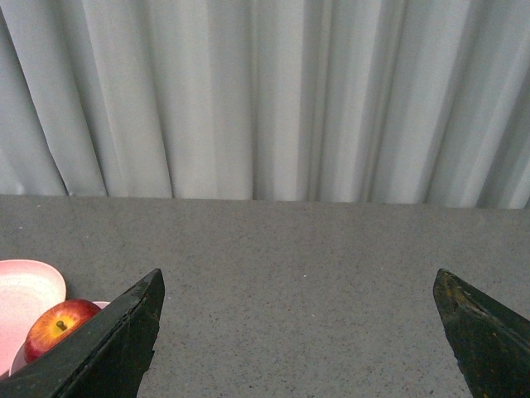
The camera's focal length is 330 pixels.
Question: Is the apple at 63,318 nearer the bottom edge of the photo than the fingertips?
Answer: Yes.

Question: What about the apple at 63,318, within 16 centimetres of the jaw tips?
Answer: No.

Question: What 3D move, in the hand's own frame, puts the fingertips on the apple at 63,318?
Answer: 20.1 centimetres left, then 18.2 centimetres down, then 13.8 centimetres forward.

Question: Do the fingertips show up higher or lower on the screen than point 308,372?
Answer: Higher.

